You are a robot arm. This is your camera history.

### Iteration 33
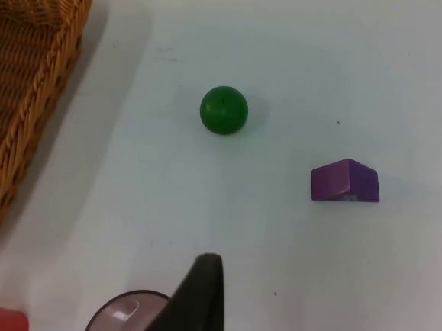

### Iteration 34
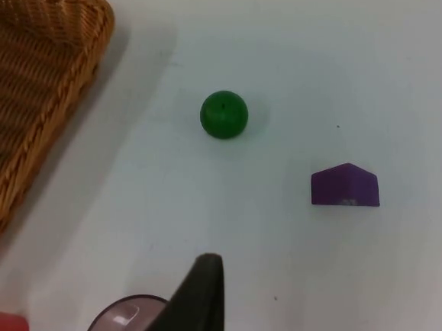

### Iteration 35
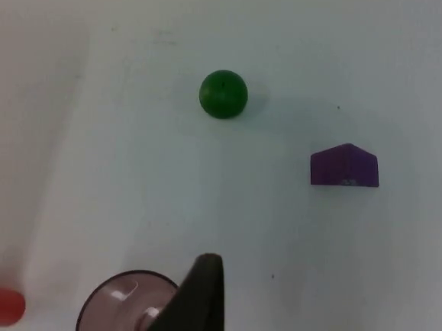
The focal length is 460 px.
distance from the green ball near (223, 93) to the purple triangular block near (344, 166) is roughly 4.8in
